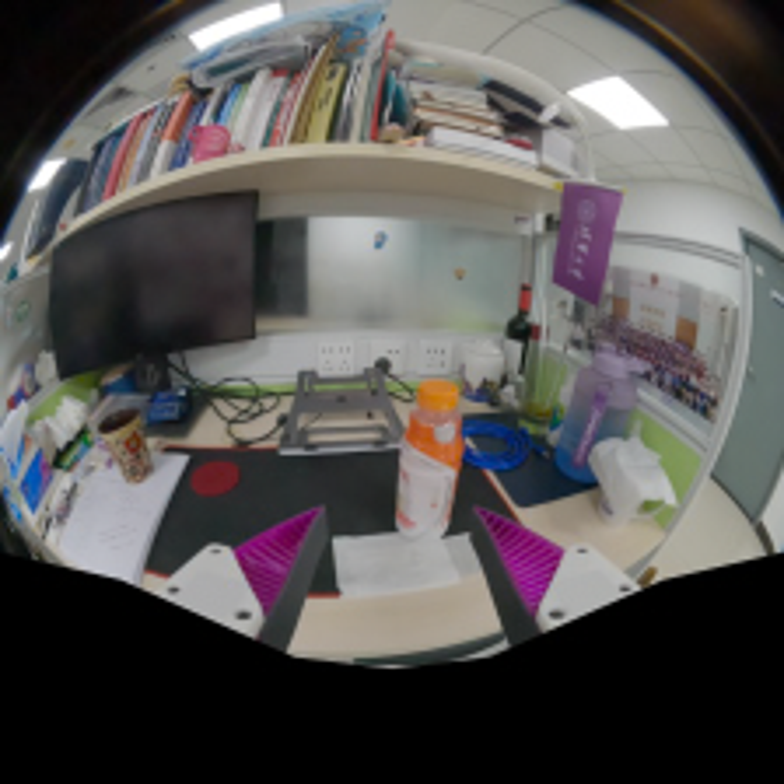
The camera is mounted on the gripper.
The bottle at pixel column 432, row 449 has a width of 2.4 inches.
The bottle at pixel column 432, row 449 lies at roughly 10.9 inches from the camera.
